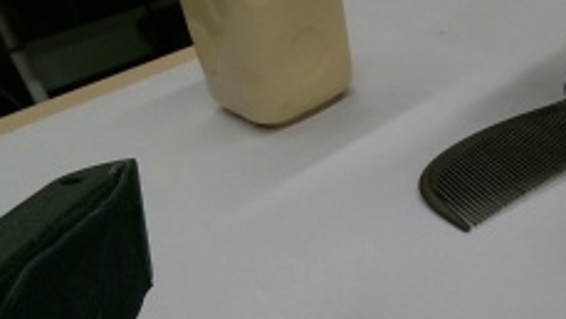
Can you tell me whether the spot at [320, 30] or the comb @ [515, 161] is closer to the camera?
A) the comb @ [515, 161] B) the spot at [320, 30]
A)
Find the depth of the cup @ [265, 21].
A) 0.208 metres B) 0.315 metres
B)
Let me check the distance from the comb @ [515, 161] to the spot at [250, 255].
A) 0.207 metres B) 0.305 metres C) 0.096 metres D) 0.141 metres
D)
